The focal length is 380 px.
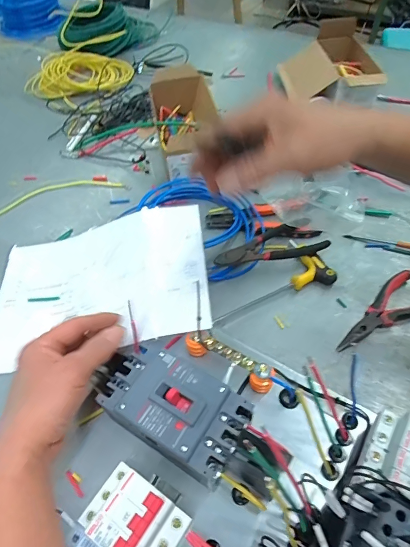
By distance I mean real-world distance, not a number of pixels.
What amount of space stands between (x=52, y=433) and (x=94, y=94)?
0.77 m

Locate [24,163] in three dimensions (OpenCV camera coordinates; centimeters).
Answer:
(-34.0, -20.6, 71.2)

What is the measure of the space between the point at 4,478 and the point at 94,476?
13.6cm

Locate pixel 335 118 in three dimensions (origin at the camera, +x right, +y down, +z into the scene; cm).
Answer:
(10.4, -12.4, 30.3)

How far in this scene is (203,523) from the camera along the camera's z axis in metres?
0.35

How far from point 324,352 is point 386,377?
0.07 meters

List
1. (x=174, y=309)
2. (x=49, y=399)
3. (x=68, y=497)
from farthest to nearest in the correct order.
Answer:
(x=174, y=309)
(x=68, y=497)
(x=49, y=399)

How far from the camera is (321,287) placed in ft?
1.66

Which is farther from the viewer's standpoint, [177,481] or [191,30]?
[191,30]

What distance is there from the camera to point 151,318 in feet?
1.49

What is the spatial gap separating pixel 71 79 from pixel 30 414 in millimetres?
773

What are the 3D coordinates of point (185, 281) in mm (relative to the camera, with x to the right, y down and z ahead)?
(-23, 9, 460)

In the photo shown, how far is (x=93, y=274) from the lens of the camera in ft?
1.71

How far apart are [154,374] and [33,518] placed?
143mm

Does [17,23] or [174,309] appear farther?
[17,23]

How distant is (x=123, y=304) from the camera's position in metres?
0.48

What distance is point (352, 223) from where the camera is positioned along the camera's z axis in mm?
548

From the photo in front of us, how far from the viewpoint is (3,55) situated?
1.00 m

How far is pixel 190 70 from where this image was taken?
2.288ft

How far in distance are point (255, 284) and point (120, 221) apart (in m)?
0.22

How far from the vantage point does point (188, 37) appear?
102.7 cm

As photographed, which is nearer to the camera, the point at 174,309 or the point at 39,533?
the point at 39,533

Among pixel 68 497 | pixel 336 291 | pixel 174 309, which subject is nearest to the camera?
pixel 68 497
